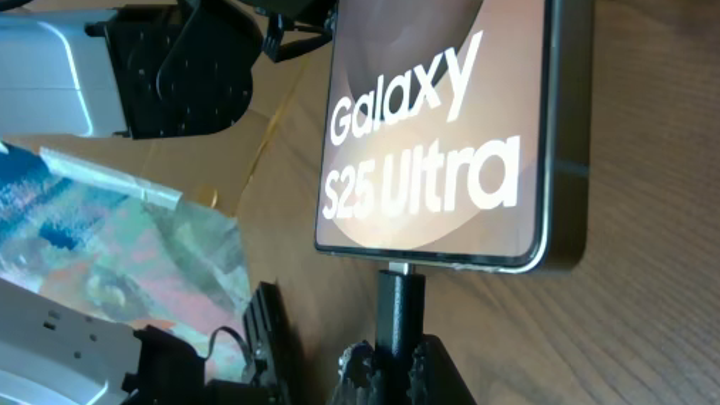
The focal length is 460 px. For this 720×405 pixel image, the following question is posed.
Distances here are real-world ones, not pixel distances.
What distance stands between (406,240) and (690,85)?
0.709ft

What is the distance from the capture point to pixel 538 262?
0.189ft

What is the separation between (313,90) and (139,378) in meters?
0.524

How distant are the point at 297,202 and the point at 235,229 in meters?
0.371

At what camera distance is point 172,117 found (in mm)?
231

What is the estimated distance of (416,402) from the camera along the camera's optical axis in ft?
0.232

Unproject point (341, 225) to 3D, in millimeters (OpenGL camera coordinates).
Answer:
(-4, -5, -108)

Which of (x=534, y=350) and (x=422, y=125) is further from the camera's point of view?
(x=534, y=350)

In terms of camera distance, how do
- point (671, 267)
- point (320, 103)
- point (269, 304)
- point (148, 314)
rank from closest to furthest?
point (671, 267) < point (269, 304) < point (320, 103) < point (148, 314)

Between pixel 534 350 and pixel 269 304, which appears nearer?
pixel 534 350

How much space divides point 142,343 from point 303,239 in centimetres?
24.7

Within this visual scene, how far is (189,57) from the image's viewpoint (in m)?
0.221

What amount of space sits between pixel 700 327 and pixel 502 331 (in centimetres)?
10.7

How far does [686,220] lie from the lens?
19.9 centimetres

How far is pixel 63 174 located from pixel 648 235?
0.905 metres

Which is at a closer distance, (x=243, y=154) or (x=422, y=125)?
(x=422, y=125)

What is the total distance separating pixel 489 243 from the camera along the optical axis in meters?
0.064

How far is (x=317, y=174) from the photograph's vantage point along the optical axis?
2.009 ft

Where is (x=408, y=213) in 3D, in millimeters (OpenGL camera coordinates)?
(9, -2, -83)

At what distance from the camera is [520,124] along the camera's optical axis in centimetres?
6.2

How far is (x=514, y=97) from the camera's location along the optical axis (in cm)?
6.4

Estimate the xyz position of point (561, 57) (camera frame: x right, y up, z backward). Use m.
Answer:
(0.027, 0.019, -0.059)

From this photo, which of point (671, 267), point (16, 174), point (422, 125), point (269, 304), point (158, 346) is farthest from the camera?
point (16, 174)
